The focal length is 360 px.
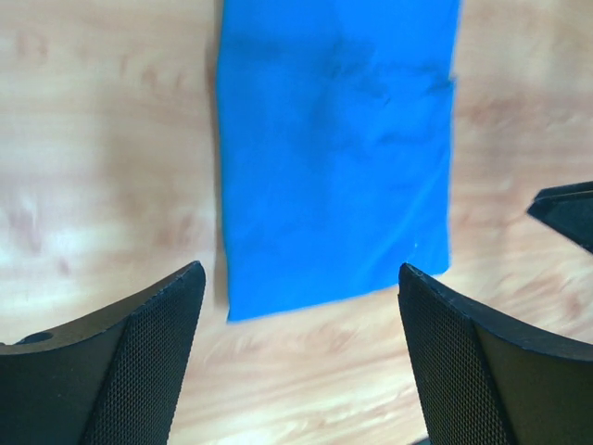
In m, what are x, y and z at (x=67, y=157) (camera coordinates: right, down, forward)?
(-0.138, -0.040, 0.209)

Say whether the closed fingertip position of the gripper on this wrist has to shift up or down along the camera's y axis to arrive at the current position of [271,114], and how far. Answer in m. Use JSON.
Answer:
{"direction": "up", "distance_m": 0.097}

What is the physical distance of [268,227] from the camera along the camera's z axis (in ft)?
0.86

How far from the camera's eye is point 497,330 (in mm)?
81

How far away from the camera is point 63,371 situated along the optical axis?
63mm

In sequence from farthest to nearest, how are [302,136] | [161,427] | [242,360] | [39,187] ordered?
[242,360]
[302,136]
[39,187]
[161,427]

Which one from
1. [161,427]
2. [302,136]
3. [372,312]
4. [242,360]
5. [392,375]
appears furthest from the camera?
[392,375]

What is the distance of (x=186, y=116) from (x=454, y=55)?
0.791ft

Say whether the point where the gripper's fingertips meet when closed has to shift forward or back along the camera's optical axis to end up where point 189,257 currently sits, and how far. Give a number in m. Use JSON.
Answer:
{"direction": "forward", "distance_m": 0.105}

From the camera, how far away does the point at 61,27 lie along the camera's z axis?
0.20 m

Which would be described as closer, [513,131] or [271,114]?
[271,114]

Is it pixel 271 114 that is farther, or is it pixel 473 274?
pixel 473 274

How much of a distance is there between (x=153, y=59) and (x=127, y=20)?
0.078 ft

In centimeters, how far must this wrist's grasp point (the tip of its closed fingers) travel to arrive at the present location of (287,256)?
12.3

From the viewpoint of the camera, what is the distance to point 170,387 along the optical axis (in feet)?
0.37

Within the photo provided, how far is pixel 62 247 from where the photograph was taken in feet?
0.71

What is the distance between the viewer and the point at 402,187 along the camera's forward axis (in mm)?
315

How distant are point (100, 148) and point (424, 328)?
0.673 ft

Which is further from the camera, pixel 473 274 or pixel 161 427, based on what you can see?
pixel 473 274

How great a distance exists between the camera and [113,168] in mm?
221

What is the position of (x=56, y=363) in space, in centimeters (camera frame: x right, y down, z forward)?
(-4.2, 2.4, 6.1)

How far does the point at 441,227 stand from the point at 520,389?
281 millimetres

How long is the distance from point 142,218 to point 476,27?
327 millimetres

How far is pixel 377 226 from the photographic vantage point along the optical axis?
30.9cm

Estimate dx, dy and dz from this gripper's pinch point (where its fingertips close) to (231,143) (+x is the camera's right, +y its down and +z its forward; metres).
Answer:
(-0.047, -0.075, 0.092)

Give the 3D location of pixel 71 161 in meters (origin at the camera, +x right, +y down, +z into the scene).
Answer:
(-0.136, -0.037, 0.211)

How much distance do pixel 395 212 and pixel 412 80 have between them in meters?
0.11
